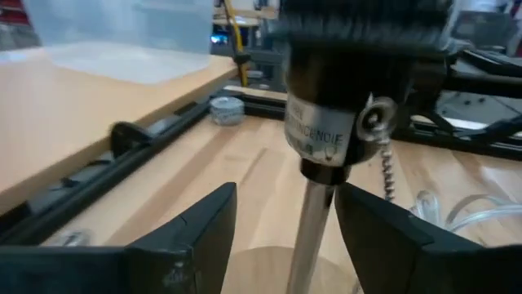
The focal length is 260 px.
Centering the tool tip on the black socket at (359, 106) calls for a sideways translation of 1.9 cm to the right.
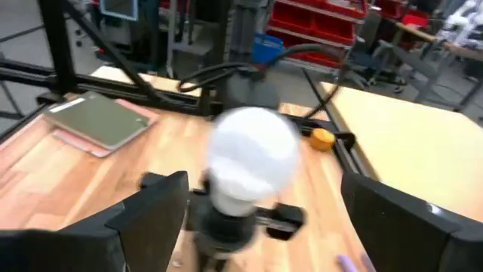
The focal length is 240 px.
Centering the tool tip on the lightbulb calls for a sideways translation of 0.5 cm to the left.
